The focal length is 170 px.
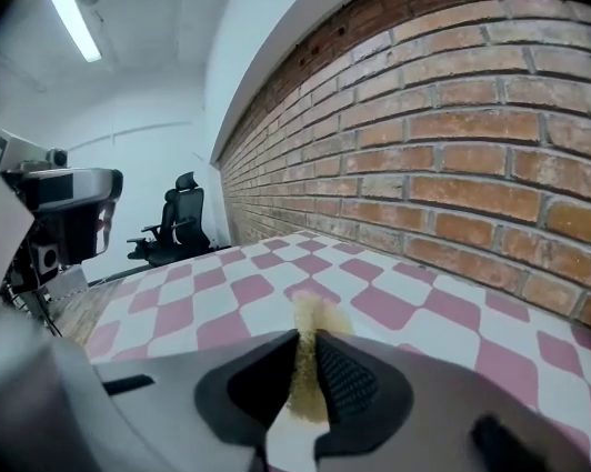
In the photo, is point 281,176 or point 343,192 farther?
point 281,176

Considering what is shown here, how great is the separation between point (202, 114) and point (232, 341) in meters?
3.111

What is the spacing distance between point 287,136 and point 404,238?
1.915ft

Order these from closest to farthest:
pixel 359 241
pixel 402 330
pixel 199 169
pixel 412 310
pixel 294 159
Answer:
1. pixel 402 330
2. pixel 412 310
3. pixel 359 241
4. pixel 294 159
5. pixel 199 169

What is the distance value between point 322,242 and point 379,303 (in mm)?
287

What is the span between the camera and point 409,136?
26.1 centimetres

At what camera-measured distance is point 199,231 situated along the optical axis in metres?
1.578

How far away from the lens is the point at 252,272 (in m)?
0.340

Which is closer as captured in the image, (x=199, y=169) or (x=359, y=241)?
(x=359, y=241)

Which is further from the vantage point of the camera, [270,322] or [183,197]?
[183,197]

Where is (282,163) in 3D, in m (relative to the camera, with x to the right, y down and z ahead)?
(-0.057, -0.315, 0.707)

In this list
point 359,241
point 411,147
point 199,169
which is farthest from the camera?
point 199,169

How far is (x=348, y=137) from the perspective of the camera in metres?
0.389

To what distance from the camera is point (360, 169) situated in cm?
38.1

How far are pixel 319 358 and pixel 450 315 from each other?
0.673ft

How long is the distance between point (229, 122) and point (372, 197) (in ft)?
3.952

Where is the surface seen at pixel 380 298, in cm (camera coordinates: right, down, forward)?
(12.6, 9.2, 22.1)

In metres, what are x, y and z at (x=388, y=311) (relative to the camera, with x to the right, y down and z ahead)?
(0.124, 0.100, 0.192)

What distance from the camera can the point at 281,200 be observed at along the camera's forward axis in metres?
0.782

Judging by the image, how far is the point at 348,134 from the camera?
15.26 inches

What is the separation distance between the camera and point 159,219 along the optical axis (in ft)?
7.140

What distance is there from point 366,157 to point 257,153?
2.534 ft

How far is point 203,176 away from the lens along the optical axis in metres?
2.386
